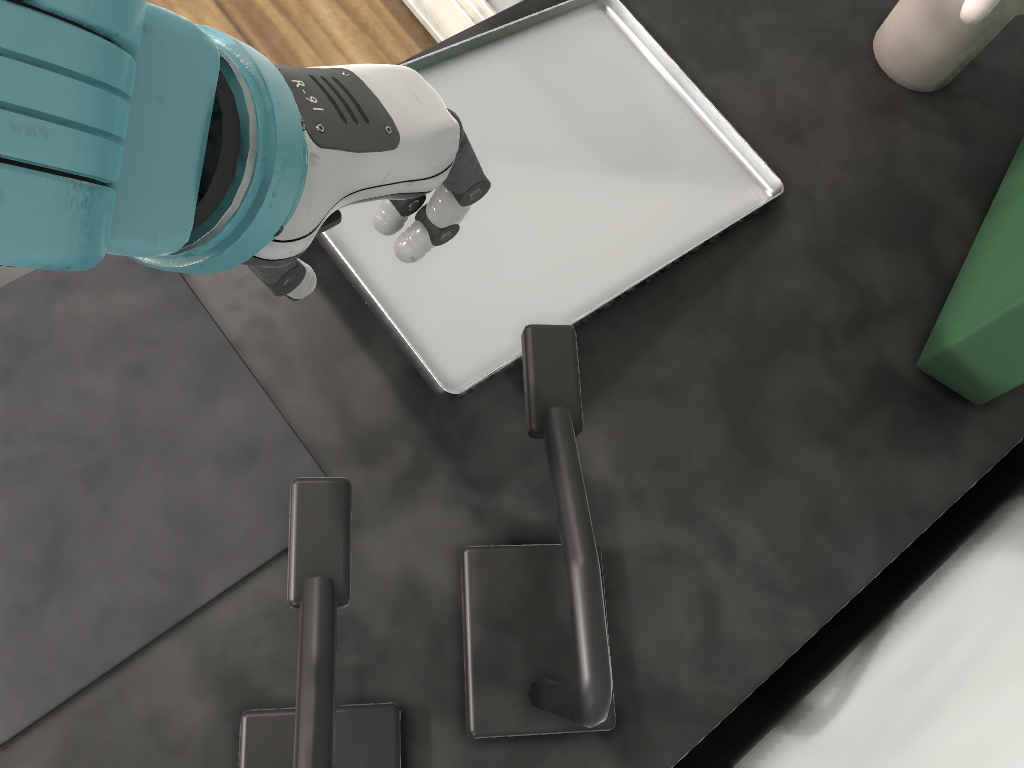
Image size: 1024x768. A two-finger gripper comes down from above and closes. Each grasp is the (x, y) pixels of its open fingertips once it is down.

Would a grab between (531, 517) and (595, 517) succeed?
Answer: Yes

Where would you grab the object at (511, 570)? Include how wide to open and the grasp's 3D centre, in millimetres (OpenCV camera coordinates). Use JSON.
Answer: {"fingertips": [[526, 521], [602, 511]], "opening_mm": 38, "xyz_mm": [25, 63, 437]}

